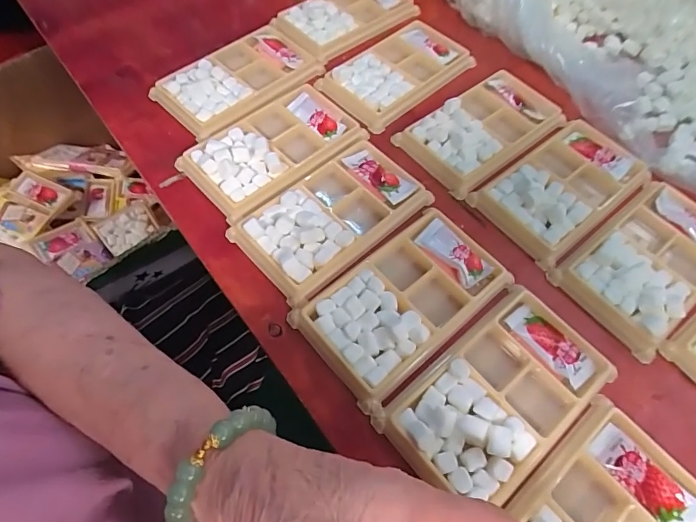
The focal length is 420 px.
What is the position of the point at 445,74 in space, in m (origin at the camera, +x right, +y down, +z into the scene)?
(0.091, -0.175, 0.396)

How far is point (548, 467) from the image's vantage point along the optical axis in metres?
0.231

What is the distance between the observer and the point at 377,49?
0.403 metres

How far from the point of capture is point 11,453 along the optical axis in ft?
0.619

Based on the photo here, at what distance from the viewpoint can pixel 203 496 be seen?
15.7cm

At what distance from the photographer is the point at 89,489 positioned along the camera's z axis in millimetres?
218

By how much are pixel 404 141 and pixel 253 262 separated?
16.1 centimetres

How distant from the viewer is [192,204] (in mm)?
321

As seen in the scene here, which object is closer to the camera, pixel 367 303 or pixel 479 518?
pixel 479 518

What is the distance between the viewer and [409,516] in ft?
0.495

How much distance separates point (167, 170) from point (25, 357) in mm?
167

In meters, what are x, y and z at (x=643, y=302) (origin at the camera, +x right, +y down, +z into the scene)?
(0.195, 0.028, 0.278)

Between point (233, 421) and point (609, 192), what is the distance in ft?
1.043

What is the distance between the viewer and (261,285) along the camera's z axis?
28.8 centimetres

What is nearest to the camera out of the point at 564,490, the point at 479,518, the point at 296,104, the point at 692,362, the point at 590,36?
the point at 479,518

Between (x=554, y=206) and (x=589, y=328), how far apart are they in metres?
0.089

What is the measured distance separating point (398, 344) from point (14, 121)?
2.111 feet

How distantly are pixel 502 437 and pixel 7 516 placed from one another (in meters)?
0.233

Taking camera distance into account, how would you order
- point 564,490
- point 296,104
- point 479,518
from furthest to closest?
point 296,104 > point 564,490 > point 479,518

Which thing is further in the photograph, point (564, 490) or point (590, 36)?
point (590, 36)

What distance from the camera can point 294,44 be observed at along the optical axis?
0.403 metres

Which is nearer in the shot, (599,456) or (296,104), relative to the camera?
(599,456)

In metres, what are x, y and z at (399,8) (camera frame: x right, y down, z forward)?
(0.055, -0.266, 0.445)
